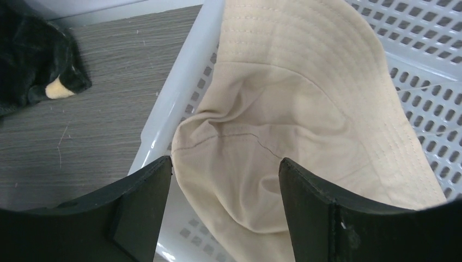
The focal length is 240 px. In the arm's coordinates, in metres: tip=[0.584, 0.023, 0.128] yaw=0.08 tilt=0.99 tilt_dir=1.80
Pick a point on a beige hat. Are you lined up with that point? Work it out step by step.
Beige hat: pixel (294, 136)
Spot straight below the gripper: (231, 161)
Gap right in the image ≈ 0.048 m
Gap up in the image ≈ 0.020 m
Image right, in the arm's axes = (cos(yaw), sin(yaw)) = (cos(0.08), sin(0.08)) = (0.997, 0.080)
Image up, in the arm's axes = (-sin(yaw), cos(yaw)) = (-0.080, 0.997)
Move = gap right × image right + gap up × image up = 0.048 × (0.997, 0.080) + 0.020 × (-0.080, 0.997) = (0.046, 0.024) m
New position = tip + move = (0.584, 0.023) + (0.046, 0.024) = (0.630, 0.047) m
Length of the move = √(0.046² + 0.024²) = 0.052 m
Lined up (within 0.02 m)? 0.052 ≥ 0.02, so no
